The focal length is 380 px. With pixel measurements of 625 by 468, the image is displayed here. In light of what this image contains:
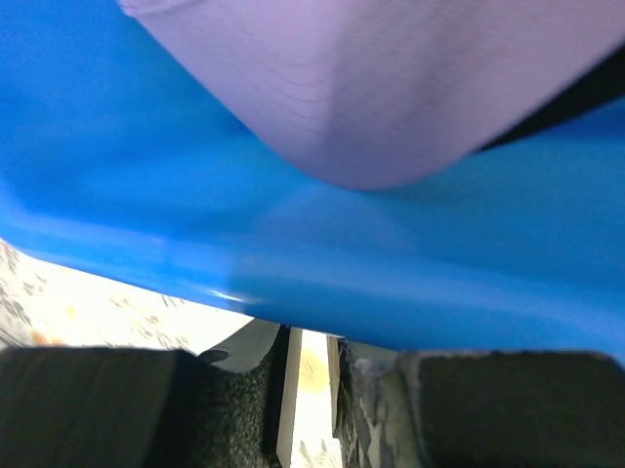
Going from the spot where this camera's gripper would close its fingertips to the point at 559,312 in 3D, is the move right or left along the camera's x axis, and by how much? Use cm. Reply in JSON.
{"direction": "right", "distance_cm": 4.9}

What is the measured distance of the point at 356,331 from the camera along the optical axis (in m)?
0.086

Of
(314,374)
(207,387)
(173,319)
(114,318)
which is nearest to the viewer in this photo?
(207,387)

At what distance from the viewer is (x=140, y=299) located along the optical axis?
0.309 meters

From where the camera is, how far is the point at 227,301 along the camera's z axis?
95 mm

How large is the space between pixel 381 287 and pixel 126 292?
289mm

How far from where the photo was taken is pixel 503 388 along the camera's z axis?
0.107ft

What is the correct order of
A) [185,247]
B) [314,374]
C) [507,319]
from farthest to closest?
[314,374], [185,247], [507,319]

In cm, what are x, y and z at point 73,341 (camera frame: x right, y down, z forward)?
(-24.1, 10.3, 37.7)

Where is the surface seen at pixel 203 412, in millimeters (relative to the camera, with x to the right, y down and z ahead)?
(-11, 18, 39)

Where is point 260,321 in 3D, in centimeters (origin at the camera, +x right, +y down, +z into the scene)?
(-1.5, 2.2, 10.0)

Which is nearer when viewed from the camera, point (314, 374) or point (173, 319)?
point (314, 374)

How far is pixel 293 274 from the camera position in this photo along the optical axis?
0.296 feet

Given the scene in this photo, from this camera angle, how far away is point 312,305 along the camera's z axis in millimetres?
89

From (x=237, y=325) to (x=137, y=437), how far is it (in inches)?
9.69

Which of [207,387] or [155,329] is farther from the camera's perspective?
[155,329]

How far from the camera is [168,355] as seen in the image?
3.5 centimetres

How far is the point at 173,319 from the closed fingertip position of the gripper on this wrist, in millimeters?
191

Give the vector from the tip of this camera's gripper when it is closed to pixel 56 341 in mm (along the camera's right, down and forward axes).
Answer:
(-269, 89, 243)

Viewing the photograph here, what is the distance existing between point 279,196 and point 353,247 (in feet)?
0.094

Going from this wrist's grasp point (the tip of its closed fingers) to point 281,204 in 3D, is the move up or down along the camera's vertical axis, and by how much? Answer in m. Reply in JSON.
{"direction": "up", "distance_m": 0.028}

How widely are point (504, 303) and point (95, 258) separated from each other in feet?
0.356

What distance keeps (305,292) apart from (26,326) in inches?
17.97

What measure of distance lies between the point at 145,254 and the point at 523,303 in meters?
0.092

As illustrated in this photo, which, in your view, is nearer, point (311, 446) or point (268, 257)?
point (268, 257)

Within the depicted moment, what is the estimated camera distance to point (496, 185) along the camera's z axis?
96 mm

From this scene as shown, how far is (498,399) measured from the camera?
0.032 m
